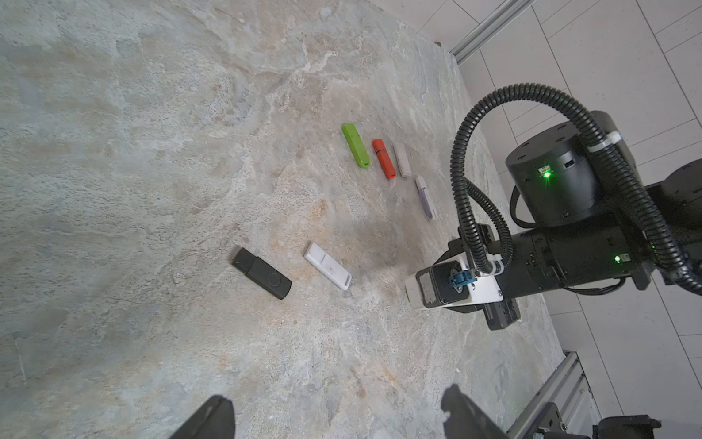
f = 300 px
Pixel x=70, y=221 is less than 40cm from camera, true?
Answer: Yes.
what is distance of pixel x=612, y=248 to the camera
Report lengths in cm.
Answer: Approximately 24.0cm.
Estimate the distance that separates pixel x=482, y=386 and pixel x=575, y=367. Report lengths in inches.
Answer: Approximately 14.5in.
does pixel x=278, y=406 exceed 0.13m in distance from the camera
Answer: Yes.
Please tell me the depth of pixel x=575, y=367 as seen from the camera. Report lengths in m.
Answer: Approximately 0.617m.
